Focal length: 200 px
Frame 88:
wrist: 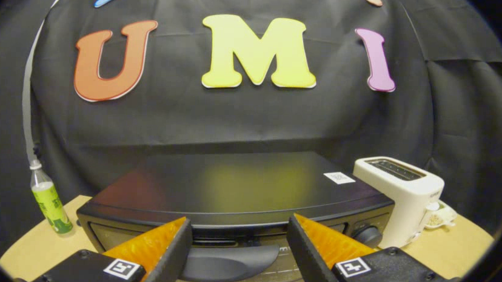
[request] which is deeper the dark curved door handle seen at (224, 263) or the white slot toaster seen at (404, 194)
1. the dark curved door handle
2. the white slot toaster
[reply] 2
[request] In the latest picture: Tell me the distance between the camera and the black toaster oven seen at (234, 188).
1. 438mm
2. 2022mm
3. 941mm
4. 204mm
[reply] 4
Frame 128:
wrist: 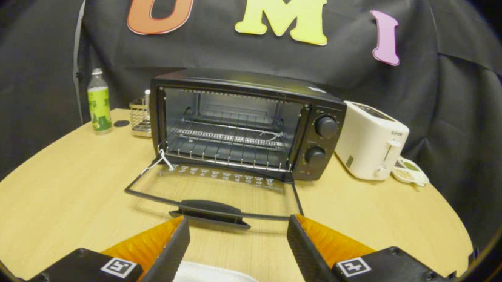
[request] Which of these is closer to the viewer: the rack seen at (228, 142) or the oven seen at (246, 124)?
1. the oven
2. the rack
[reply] 2
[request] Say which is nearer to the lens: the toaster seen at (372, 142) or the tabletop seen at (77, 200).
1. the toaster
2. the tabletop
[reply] 2
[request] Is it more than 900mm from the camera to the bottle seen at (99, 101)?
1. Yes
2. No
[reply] 2
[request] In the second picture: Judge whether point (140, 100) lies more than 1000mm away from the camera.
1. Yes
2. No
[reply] 2
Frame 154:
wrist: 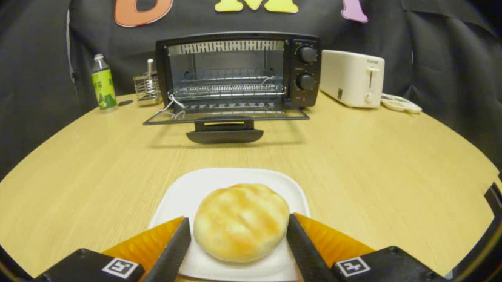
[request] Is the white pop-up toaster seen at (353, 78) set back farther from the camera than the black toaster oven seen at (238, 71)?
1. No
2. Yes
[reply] 1
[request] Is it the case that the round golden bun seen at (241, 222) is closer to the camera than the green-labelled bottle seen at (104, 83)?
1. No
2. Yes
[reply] 2
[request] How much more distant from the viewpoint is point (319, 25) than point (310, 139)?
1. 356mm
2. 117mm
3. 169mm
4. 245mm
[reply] 1
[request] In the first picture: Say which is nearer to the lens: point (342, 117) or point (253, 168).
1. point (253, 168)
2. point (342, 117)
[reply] 1
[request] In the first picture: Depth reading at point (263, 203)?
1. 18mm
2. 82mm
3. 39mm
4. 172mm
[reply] 4
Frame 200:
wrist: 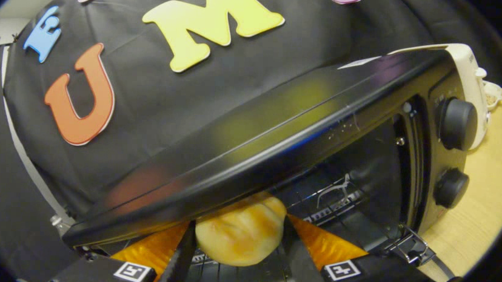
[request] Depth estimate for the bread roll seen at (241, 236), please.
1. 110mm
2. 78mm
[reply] 1
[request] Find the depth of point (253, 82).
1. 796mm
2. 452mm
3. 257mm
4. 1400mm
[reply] 2
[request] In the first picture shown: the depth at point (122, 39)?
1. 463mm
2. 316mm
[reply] 1
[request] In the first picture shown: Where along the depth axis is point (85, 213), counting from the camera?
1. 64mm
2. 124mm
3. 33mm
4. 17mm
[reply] 2
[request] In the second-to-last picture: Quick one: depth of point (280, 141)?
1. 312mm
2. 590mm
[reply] 1
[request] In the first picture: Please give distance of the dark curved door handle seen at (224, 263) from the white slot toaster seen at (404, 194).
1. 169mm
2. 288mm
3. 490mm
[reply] 2
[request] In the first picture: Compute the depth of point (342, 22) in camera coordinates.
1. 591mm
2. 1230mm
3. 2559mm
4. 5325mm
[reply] 1
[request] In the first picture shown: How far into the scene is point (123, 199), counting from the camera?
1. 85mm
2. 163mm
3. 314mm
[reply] 2
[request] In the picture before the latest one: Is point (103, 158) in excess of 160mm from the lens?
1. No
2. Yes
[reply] 2
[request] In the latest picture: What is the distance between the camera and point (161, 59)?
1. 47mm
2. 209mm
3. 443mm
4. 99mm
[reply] 3
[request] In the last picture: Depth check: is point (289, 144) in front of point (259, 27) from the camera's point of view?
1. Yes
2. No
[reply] 1
